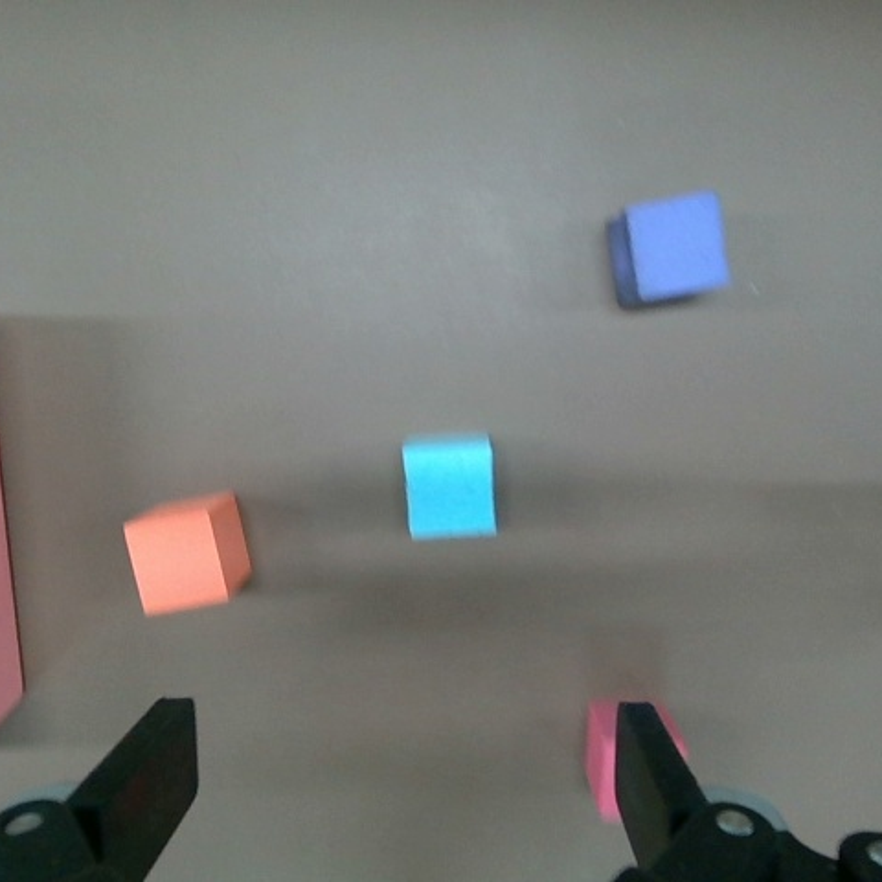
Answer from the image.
Prompt: Please state the horizontal and vertical adjustment that aligns the gripper's axis with the blue block @ 445,467. Round it. Use a full sentence.
Response: In the plane at right angles to the fingers, the tool must move to align with the blue block @ 445,467 by 0 cm to the right and 2 cm up.

Prompt: Determine the axial distance between the fingertips and the blue block @ 445,467. Round it. Use a full sentence.
Response: Along where the gripper points, the separation between its tips and the blue block @ 445,467 is 31 cm.

